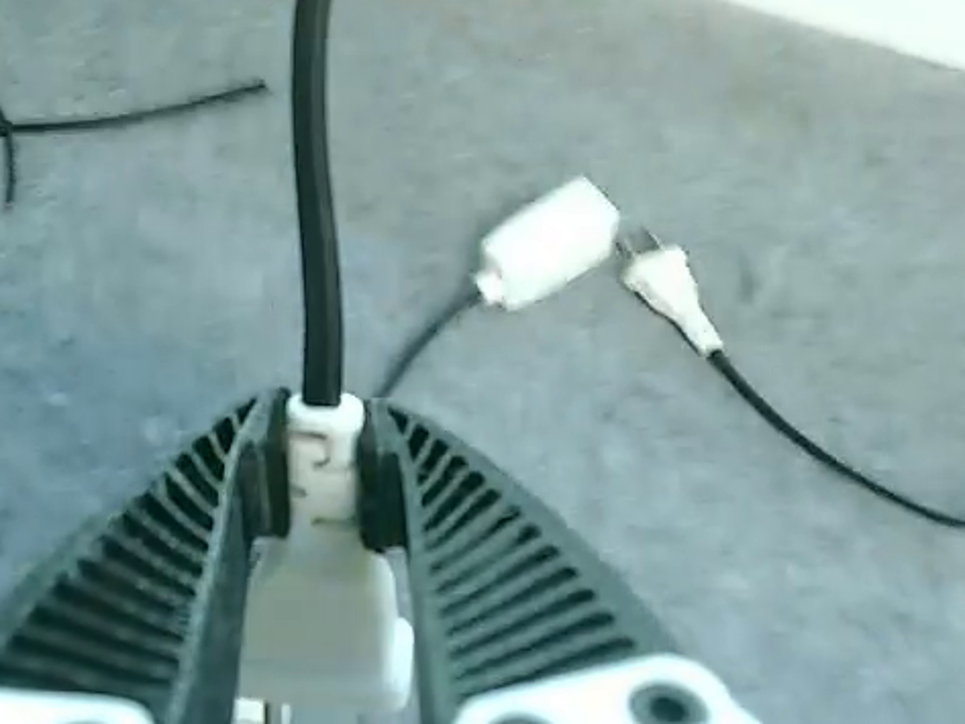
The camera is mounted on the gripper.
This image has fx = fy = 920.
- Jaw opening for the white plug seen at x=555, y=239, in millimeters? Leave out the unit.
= 32
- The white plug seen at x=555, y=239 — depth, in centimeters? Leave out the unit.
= 34.7
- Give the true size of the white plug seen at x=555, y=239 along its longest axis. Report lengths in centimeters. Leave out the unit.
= 6.2
